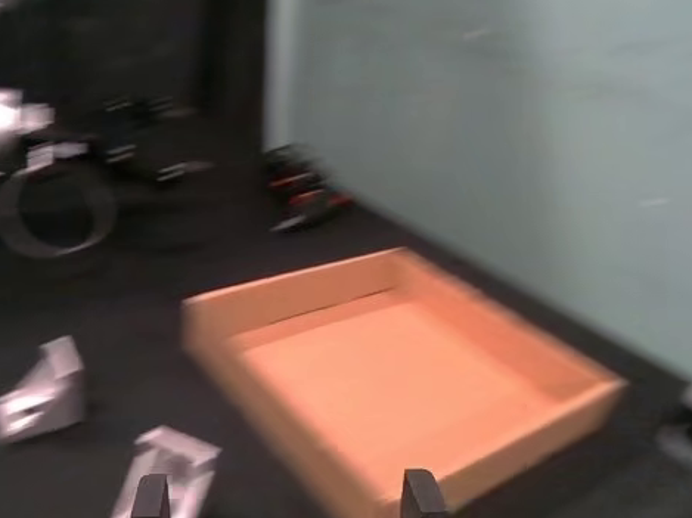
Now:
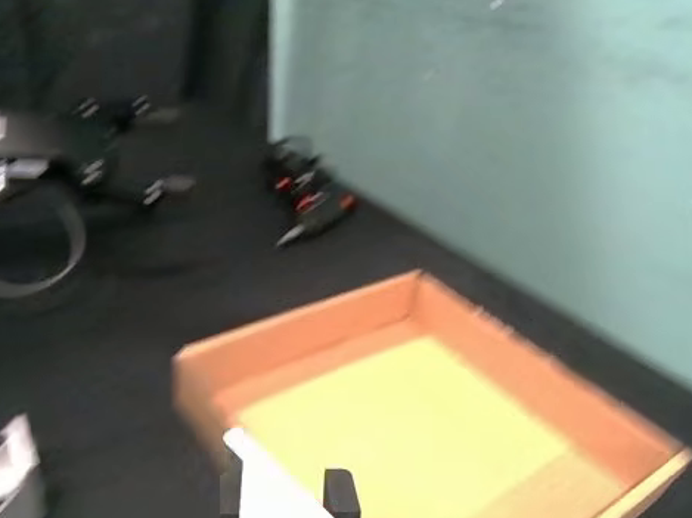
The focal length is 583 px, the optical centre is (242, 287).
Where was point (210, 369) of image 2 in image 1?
[221, 313]
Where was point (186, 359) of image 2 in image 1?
[201, 301]
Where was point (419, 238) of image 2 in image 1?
[403, 231]
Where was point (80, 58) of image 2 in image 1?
[99, 78]
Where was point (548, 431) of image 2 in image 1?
[506, 376]
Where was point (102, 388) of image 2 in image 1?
[125, 333]
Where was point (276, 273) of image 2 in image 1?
[275, 254]
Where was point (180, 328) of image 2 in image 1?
[192, 292]
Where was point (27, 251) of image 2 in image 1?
[57, 230]
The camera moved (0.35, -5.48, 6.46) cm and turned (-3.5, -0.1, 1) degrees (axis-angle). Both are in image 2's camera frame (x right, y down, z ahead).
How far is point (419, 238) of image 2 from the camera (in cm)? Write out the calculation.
Same point in image 1: (403, 231)
Lens distortion: small
Corrected for the turn = (403, 231) rotated by (3.5, 0.1, -1) degrees = (404, 192)
Disparity in y = 192 − 238 = -46 px
Pixels from centre = 192 − 287 = -95 px
Depth = (focal length × move down − pixels from centre × move ahead) / disparity = (583 × (-5.48) − (-95) × 6.46) / (-46) = (-3194.84 − (-613.7)) / (-46) = -2581.14 / (-46) = 56.1 cm
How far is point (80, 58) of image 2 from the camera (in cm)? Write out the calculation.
Same point in image 1: (99, 78)
Lens distortion: small
Corrected for the turn = (99, 78) rotated by (3.5, 0.1, -1) degrees = (93, 40)
Disparity in y = 40 − 58 = -18 px
Pixels from centre = 40 − 287 = -247 px
Depth = (focal length × move down − pixels from centre × move ahead) / disparity = (583 × (-5.48) − (-247) × 6.46) / (-18) = (-3194.84 − (-1595.62)) / (-18) = -1599.22 / (-18) = 88.8 cm
